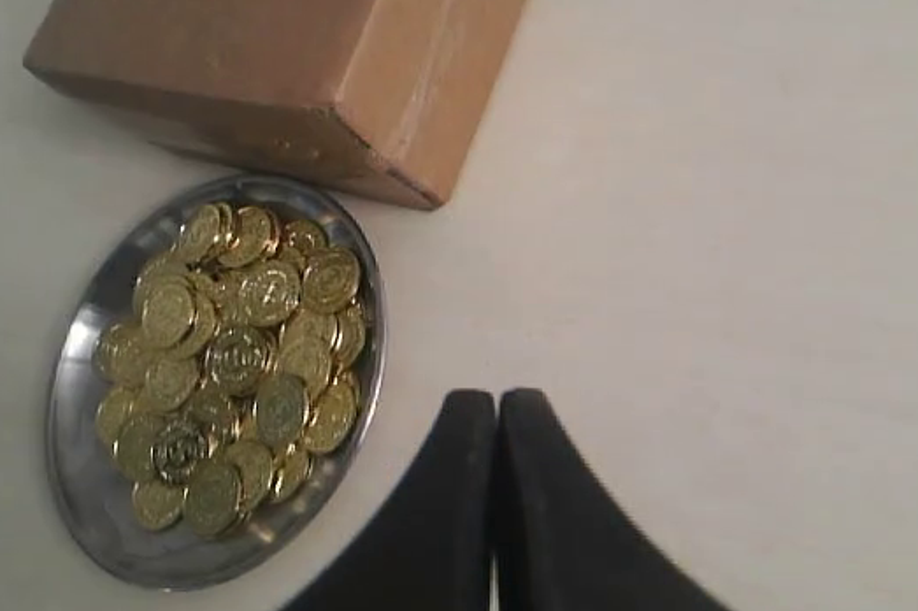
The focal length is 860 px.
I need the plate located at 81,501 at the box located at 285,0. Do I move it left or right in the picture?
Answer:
Right.
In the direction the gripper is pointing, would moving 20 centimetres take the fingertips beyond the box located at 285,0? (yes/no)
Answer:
No.
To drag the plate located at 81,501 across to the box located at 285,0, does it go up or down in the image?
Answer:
Up.
